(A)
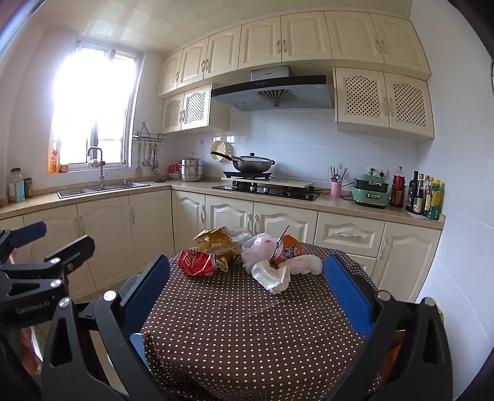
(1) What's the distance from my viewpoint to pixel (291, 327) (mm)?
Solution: 285
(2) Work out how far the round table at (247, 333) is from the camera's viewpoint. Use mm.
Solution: 271
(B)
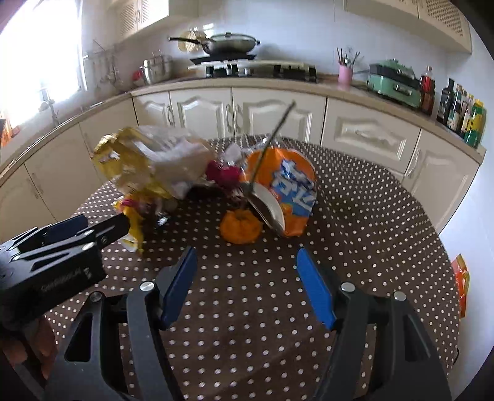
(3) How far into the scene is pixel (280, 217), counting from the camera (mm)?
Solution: 163
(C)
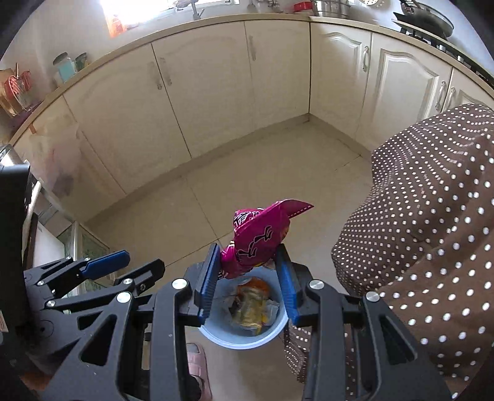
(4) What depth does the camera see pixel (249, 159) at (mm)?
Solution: 1082
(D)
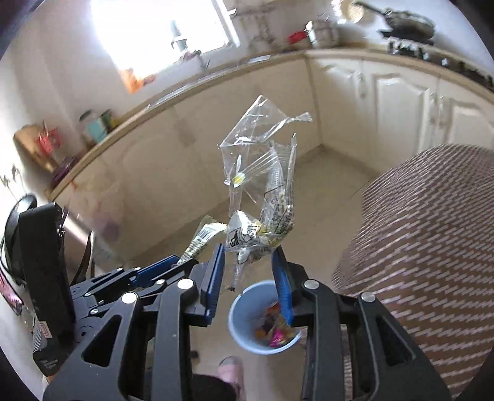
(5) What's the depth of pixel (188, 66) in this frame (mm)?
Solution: 1106
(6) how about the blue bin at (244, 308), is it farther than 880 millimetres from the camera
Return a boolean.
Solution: False
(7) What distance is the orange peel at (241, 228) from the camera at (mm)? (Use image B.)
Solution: 181
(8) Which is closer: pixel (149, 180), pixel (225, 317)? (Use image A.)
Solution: pixel (225, 317)
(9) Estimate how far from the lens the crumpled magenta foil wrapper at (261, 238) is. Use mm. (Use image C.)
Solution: 115
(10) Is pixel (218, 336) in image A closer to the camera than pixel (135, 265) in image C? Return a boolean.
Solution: True
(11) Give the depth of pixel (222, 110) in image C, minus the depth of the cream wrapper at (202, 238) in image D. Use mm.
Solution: 707
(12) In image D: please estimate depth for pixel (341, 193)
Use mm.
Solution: 1068
